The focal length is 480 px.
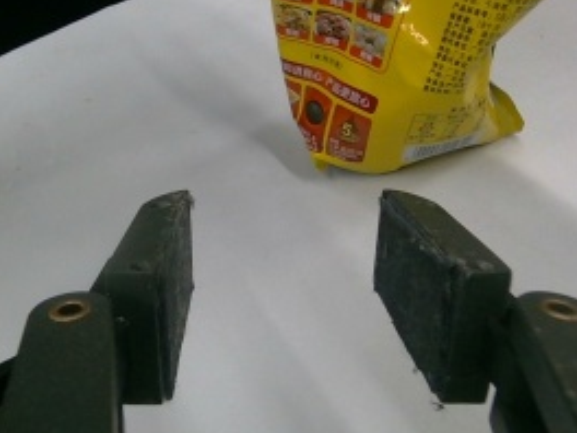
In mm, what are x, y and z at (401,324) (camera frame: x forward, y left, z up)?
(98, -22, -22)

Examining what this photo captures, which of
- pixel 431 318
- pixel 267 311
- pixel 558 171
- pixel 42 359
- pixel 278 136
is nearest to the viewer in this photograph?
pixel 42 359

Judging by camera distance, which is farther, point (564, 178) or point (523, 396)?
point (564, 178)

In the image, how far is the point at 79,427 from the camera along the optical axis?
0.050 meters

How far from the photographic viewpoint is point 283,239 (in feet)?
0.652

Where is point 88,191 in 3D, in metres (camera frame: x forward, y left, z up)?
(0.234, 0.102, 0.013)

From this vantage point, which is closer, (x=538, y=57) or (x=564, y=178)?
(x=564, y=178)

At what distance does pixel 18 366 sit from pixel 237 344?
0.120 m

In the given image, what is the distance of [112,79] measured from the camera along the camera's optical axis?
29.4 centimetres

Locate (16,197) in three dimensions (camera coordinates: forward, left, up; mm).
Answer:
(238, 144, 10)

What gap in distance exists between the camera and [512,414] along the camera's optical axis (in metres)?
0.072

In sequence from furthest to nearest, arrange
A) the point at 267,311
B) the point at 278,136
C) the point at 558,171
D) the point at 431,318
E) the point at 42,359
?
the point at 278,136 → the point at 558,171 → the point at 267,311 → the point at 431,318 → the point at 42,359

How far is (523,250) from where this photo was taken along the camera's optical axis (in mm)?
181

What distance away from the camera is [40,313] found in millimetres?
67

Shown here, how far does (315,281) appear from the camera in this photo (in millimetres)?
185

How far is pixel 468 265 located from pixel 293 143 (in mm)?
165

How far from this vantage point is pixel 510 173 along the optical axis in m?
0.204

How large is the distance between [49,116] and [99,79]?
41mm

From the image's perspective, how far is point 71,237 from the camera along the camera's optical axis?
0.216 m

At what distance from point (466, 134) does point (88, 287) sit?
0.169 metres

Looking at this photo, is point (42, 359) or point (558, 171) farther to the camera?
point (558, 171)

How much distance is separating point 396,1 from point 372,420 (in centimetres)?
13.3

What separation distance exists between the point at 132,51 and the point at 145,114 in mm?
75
